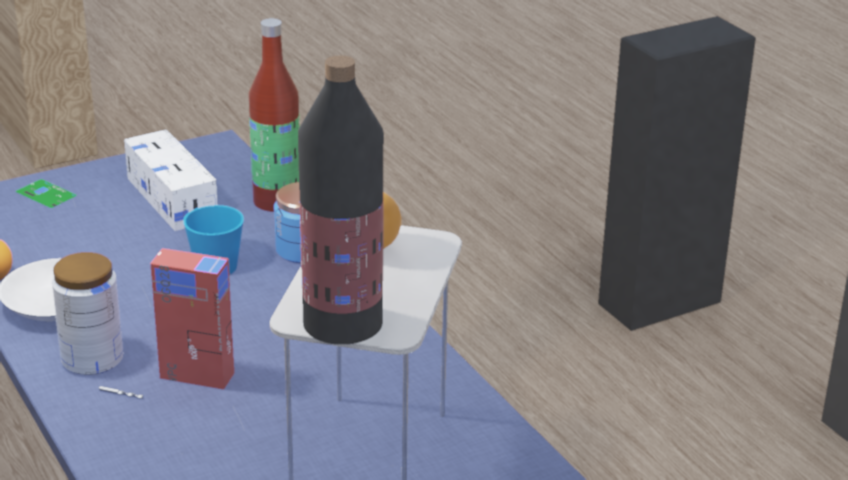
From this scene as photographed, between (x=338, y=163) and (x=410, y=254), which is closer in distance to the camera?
(x=338, y=163)

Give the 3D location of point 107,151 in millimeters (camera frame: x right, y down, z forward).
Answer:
(-803, -225, 4025)

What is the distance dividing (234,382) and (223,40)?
2702 mm

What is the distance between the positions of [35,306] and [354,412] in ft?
1.674

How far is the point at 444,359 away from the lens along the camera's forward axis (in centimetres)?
197.4

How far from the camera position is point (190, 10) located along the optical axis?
15.874 feet

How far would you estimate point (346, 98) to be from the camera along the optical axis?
1.583m

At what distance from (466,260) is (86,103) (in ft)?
3.473

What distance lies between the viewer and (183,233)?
240.8cm

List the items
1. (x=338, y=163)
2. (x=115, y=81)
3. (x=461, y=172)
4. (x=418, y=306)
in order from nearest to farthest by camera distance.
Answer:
(x=338, y=163) < (x=418, y=306) < (x=461, y=172) < (x=115, y=81)

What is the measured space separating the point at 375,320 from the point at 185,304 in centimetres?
39.0

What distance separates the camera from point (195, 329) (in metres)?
2.025

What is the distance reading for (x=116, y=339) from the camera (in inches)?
81.95

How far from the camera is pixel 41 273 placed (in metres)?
2.265

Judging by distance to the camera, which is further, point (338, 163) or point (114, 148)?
point (114, 148)

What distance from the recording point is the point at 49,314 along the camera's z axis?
214.9cm

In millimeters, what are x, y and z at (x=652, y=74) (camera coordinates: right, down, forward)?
(440, -319, 3058)
